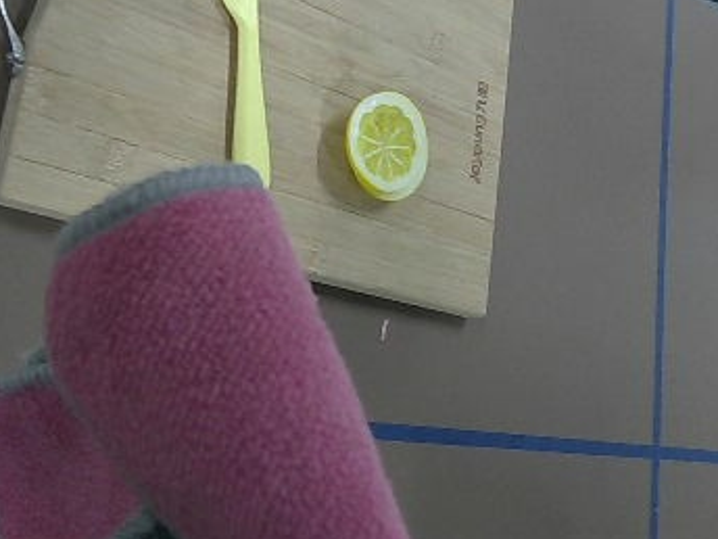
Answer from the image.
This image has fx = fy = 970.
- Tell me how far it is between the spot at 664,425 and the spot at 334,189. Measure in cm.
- 38.8 centimeters
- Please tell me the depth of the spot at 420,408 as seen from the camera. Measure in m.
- 0.613 meters
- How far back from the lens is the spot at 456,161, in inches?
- 24.6 inches
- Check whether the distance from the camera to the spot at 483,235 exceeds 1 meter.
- no
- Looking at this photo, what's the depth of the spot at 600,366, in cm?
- 73.9 centimeters
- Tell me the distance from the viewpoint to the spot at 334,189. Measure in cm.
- 55.3 centimeters
